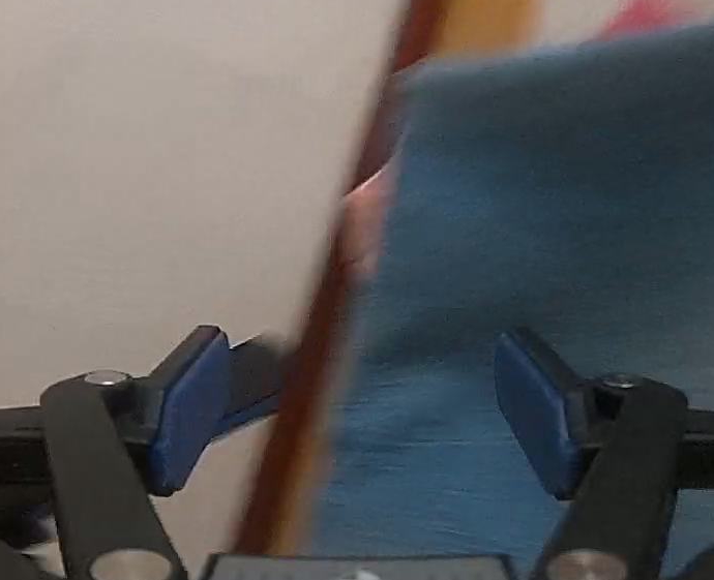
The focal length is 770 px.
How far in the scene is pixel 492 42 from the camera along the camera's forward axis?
1.050 metres

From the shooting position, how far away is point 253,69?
99.8 centimetres

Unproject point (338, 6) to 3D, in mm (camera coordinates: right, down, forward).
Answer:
(-26, -404, 1054)

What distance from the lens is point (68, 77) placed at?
854mm

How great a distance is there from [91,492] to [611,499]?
0.052m

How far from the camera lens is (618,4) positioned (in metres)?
0.277

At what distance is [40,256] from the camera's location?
0.884m

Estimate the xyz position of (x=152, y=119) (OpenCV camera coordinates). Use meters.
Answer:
(-0.258, -0.210, 0.931)

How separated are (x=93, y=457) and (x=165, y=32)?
92.5 centimetres

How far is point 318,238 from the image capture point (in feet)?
3.658

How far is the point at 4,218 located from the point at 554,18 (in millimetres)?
732

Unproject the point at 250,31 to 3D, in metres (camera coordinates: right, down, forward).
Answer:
(-0.143, -0.342, 0.982)

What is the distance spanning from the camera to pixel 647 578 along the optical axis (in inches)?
2.56

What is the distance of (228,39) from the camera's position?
3.170ft

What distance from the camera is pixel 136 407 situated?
0.331 feet
